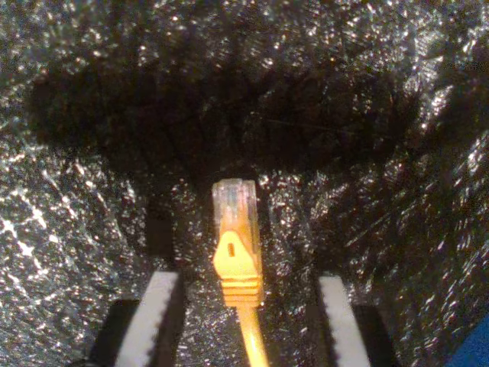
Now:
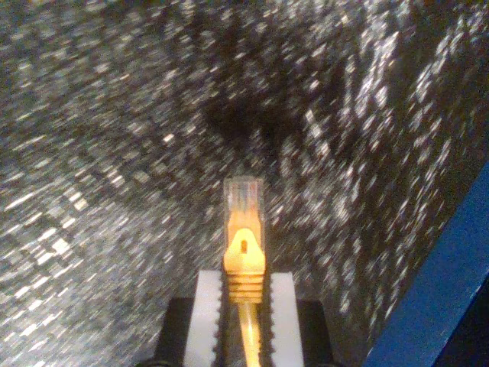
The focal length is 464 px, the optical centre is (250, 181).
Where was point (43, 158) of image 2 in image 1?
out of view
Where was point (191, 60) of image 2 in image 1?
[164, 103]
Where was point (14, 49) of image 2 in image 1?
out of view
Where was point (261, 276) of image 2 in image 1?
moved
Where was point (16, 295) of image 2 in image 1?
out of view
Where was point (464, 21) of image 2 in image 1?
out of view
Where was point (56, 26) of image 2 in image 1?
out of view
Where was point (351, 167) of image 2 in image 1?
[368, 251]
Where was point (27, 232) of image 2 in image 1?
out of view
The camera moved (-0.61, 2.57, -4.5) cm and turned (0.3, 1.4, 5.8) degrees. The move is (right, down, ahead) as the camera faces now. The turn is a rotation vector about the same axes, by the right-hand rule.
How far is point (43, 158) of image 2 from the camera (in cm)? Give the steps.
In image 1: out of view, so can't triangulate
Estimated depth ≈ 17.0 cm
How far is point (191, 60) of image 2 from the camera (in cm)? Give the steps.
In image 1: (164, 103)
Lens distortion: small
With the camera's turn undone = (164, 103) rotated by (-0.3, -1.4, -5.8) degrees = (145, 115)
Parallax in y = 115 - 60 = 55 px
Pixels from centre = 115 - 181 = -66 px
Depth = (focal length * move down - pixels from centre * move ahead) / parallax = (464 * 2.57 - (-66) * (-4.5)) / 55 = (1192.48 - 297) / 55 = 895.48 / 55 = 16.3 cm
